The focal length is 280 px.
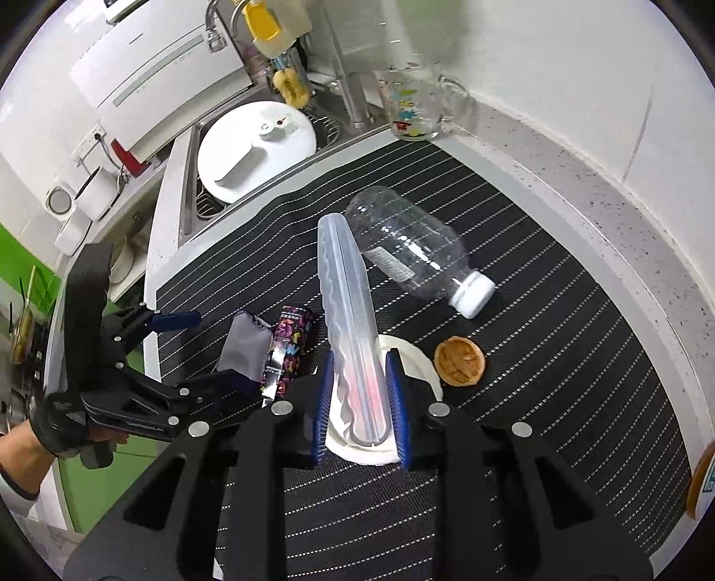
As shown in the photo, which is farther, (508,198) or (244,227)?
(244,227)

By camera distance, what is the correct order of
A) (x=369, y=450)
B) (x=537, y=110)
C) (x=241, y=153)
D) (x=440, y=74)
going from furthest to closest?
1. (x=241, y=153)
2. (x=440, y=74)
3. (x=537, y=110)
4. (x=369, y=450)

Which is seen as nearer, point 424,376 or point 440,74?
point 424,376

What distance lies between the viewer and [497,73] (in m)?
0.206

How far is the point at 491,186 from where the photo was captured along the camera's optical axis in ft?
0.859

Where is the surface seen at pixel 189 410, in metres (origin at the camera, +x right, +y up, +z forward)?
(-0.114, -0.082, 0.149)

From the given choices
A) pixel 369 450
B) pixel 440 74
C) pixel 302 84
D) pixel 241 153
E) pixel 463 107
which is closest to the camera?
pixel 369 450

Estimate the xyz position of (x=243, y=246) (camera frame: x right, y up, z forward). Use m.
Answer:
(-0.138, 0.053, 0.312)

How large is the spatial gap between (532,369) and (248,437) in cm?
19.5

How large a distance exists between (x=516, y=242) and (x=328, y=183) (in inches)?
8.92

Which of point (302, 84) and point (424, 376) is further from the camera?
point (302, 84)

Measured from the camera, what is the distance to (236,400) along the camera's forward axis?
0.722 ft

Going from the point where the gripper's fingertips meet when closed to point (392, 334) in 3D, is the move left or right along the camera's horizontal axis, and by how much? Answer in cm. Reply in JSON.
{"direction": "right", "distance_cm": 2.6}

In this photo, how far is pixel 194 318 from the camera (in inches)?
9.77

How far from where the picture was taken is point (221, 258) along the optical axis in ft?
1.028

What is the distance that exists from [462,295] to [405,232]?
6.0cm

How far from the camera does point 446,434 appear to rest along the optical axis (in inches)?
2.53

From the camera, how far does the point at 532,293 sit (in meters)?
0.197

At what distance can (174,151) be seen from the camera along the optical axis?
0.669 meters

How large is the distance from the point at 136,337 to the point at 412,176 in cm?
33.4

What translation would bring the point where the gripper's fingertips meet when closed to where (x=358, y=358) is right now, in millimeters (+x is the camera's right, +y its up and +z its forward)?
(-1, 8, -18)

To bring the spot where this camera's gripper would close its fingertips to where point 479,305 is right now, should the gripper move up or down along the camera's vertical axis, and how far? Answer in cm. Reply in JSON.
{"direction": "up", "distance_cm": 2.6}

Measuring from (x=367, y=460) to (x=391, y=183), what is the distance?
10.85 inches

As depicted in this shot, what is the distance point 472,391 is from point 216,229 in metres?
0.365

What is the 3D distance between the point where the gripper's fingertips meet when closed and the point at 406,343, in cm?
6.7

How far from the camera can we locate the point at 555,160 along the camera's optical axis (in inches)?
8.27

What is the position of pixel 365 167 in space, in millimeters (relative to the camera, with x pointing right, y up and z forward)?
(10, 154, 324)
